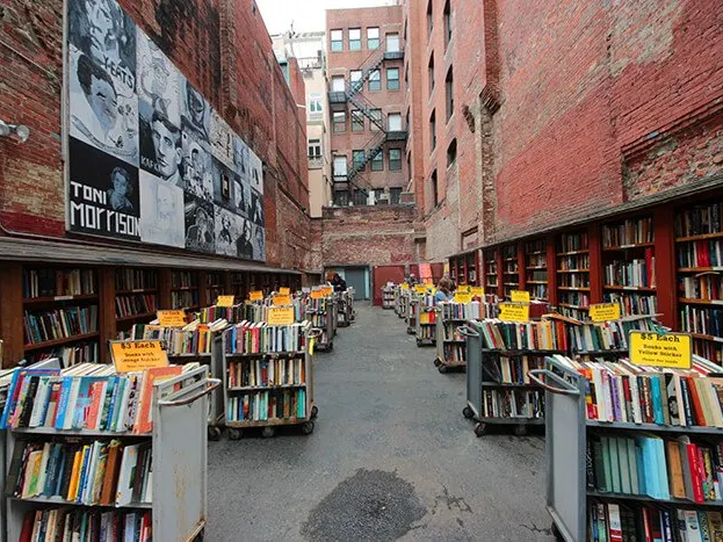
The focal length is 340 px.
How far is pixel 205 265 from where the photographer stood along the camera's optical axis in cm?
771

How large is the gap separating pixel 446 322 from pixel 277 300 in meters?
3.57

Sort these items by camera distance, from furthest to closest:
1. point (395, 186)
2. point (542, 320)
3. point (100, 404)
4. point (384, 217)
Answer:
point (395, 186) → point (384, 217) → point (542, 320) → point (100, 404)

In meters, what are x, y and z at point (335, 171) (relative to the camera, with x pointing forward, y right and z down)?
(30.08, -2.24, -8.76)

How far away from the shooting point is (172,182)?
298 inches

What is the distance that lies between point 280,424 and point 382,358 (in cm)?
382

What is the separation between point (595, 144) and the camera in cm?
643

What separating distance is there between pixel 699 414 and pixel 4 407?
153 inches

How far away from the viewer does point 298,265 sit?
773 inches

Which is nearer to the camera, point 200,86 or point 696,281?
point 696,281

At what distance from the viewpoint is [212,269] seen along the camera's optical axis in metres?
8.46

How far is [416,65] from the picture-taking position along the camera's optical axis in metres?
23.6

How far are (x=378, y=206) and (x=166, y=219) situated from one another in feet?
57.9

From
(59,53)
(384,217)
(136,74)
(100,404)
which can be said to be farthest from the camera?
(384,217)

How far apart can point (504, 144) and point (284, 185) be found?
10.6 m

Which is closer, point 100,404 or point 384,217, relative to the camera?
point 100,404

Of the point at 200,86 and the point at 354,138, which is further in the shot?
the point at 354,138

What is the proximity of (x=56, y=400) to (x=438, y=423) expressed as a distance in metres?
3.62

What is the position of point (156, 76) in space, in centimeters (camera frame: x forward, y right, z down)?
(712, -424, -403)

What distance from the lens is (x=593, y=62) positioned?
21.1 feet

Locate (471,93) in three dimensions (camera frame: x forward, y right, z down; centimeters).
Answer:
(1259, 406, -654)

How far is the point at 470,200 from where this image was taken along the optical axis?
13.4m

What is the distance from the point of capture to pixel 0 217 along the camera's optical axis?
3.97m
